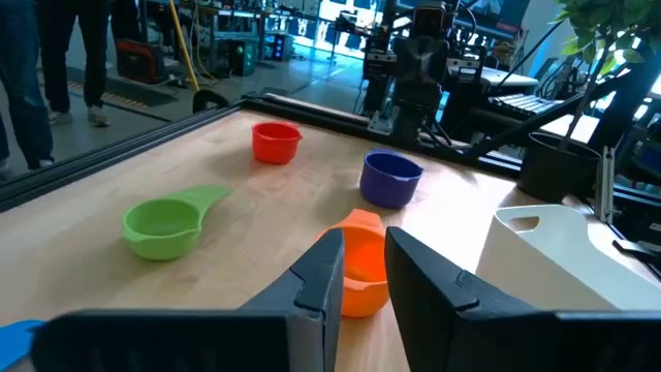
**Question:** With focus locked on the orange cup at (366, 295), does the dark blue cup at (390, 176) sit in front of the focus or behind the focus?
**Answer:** Behind the focus.

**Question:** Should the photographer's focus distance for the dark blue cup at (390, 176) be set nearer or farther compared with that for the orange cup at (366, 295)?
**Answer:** Farther.

